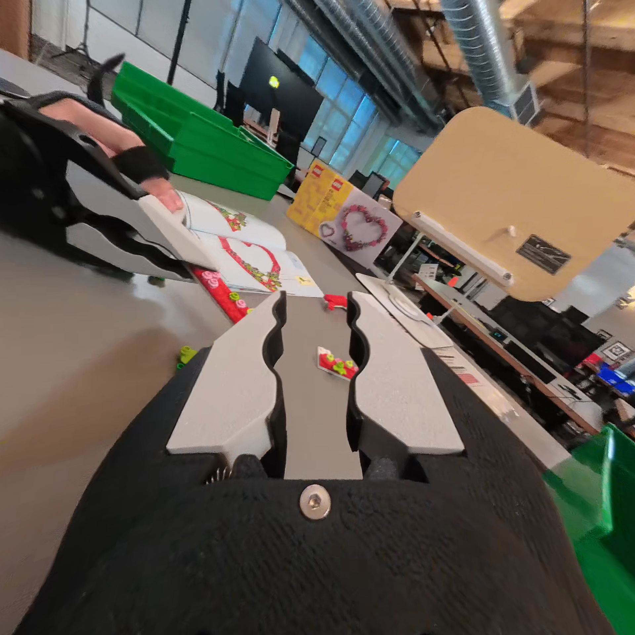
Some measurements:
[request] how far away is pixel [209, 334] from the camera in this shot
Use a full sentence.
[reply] Seen from the camera, pixel [209, 334] lies at a depth of 22.6 cm.
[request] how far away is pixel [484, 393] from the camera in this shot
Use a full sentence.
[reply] Seen from the camera, pixel [484, 393] lies at a depth of 45.5 cm.
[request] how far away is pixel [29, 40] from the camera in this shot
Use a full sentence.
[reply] Seen from the camera, pixel [29, 40] lies at a depth of 192.9 cm.
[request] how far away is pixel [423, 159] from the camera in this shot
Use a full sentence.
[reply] Seen from the camera, pixel [423, 159] lies at a depth of 52.3 cm.
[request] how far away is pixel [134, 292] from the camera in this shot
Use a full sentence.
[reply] Seen from the camera, pixel [134, 292] lies at a depth of 21.8 cm.
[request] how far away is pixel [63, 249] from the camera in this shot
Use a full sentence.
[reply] Seen from the camera, pixel [63, 249] lies at a depth of 19.8 cm.
